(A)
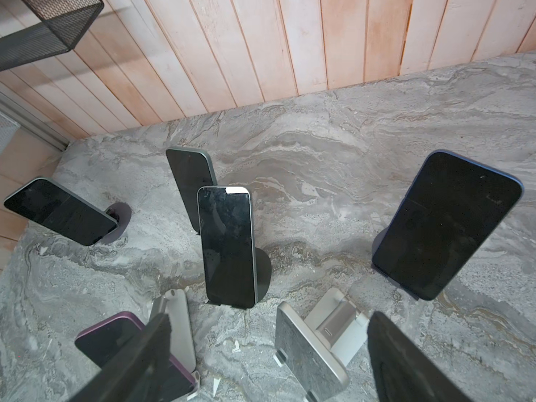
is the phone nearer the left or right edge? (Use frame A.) right
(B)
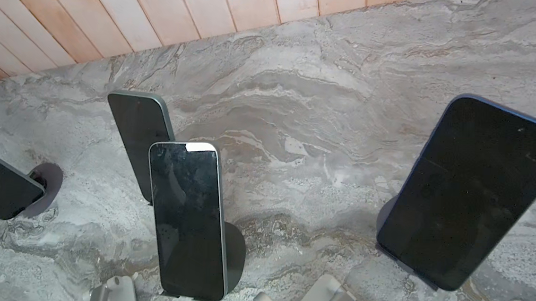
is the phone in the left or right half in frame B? right
